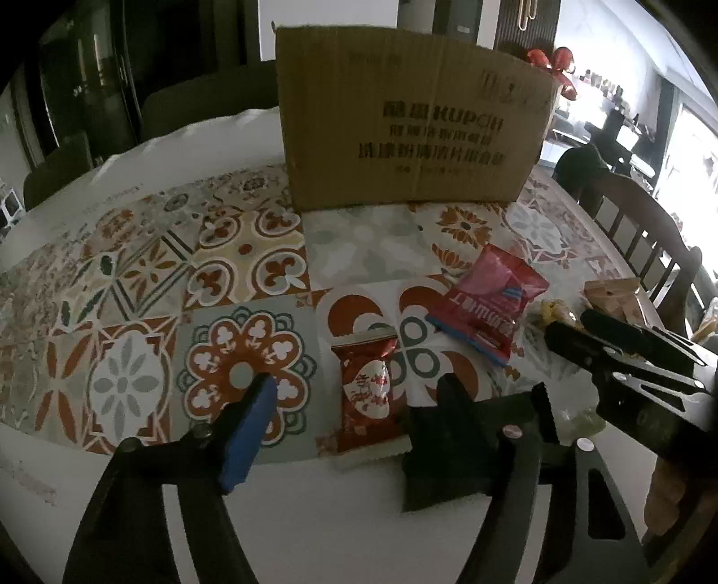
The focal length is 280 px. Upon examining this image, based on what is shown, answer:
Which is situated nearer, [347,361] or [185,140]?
[347,361]

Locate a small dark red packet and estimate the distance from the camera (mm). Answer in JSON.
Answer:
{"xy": [368, 398], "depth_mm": 115}

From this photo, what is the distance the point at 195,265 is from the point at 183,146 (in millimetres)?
327

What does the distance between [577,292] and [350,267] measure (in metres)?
0.200

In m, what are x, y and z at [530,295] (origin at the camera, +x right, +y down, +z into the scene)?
(0.112, -0.007, 0.153)

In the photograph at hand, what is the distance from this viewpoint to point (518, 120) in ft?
0.525

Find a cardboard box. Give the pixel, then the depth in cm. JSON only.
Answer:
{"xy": [411, 119], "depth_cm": 16.0}

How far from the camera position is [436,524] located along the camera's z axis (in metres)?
0.097

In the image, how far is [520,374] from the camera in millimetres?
144

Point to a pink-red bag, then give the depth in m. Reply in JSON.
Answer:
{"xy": [489, 303], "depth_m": 0.152}

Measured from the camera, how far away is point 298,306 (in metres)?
0.166

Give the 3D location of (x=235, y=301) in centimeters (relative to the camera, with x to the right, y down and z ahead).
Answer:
(-7.8, -0.3, 16.7)

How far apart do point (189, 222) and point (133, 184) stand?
0.673 feet

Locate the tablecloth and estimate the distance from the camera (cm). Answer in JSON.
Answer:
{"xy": [135, 292], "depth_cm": 16.7}

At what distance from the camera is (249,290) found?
17.2 centimetres

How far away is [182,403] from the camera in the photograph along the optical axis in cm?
12.6

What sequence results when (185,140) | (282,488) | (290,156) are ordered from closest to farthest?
(282,488) → (290,156) → (185,140)

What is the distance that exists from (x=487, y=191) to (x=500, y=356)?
0.553 ft

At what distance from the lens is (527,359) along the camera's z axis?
0.150 m

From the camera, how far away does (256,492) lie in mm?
104
